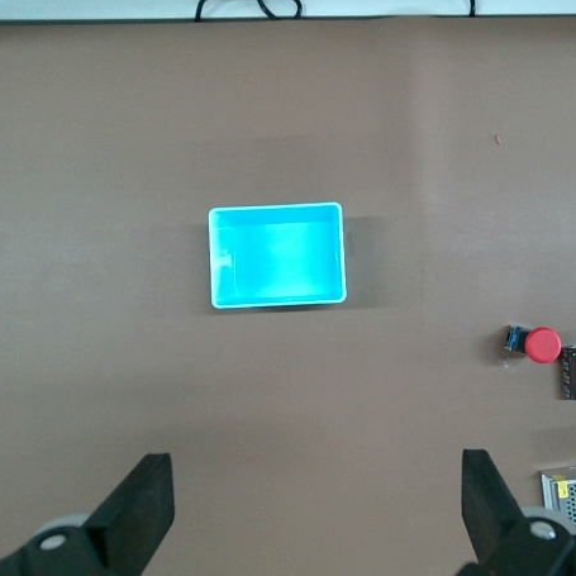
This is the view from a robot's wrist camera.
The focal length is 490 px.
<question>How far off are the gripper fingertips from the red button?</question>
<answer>About 40.9 cm</answer>
